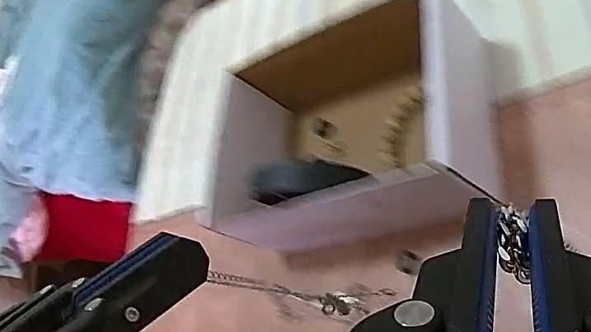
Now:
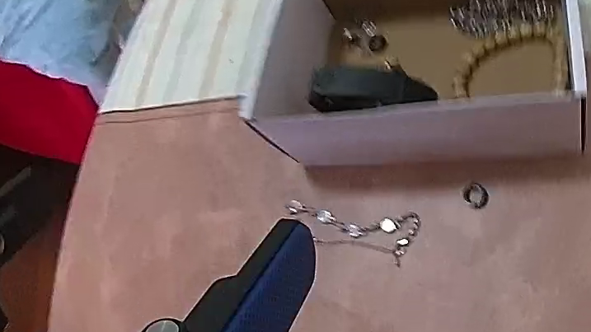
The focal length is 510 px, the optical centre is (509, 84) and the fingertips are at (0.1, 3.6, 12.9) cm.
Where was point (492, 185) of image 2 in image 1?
[422, 250]
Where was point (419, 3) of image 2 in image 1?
[352, 83]
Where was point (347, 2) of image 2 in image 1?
[296, 94]
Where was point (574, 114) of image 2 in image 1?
[450, 181]
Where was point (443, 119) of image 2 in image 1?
[350, 202]
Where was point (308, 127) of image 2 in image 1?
[255, 222]
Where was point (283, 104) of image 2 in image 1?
[234, 205]
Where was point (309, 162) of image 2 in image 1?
[280, 249]
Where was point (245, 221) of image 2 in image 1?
[242, 305]
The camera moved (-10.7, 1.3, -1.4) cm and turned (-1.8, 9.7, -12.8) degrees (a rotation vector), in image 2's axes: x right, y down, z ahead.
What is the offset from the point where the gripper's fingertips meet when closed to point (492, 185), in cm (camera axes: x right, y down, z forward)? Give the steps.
Same point in image 1: (422, 250)
Lens distortion: small
Corrected for the turn = (422, 250) rotated by (1.8, -9.7, 12.8) degrees = (296, 206)
Shift in x = 296 − 492 = -196 px
Pixels from centre = 296 − 509 = -213 px
Depth = (focal length × move right − pixels from centre × move ahead) / shift = (510 × (-10.7) − (-213) × (-1.4)) / (-196) = (-5457 − 298.2) / (-196) = -5755.2 / (-196) = 29.4 cm
Right of the camera = (x − centre x) × depth / focal length = (492 − 509) × 29.4 / 510 = -1.0 cm
Down from the camera = (y − centre y) × depth / focal length = (185 − 84) × 29.4 / 510 = 5.8 cm
Offset = (right, down, depth) − fingertips = (-1.0, 5.8, 29.4) − (0.1, 3.6, 12.9) = (-1.1, 2.2, 16.5) cm
Would closing now pinch that exact spot? no
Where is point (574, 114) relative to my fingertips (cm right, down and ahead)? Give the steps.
Same point in image 1: (450, 181)
Lens distortion: small
Corrected for the turn = (450, 181) rotated by (1.8, -9.7, 12.8) degrees = (342, 142)
Shift in x = 342 − 574 = -232 px
Pixels from centre = 342 − 509 = -167 px
Depth = (focal length × move right − pixels from centre × move ahead) / shift = (510 × (-10.7) − (-167) × (-1.4)) / (-232) = (-5457 − 233.8) / (-232) = -5690.8 / (-232) = 24.5 cm
Right of the camera = (x − centre x) × depth / focal length = (574 − 509) × 24.5 / 510 = 3.1 cm
Down from the camera = (y − centre y) × depth / focal length = (114 − 84) × 24.5 / 510 = 1.4 cm
Offset = (right, down, depth) − fingertips = (3.1, 1.4, 24.5) − (0.1, 3.6, 12.9) = (3.0, -2.2, 11.6) cm
Would closing now pinch that exact spot? no
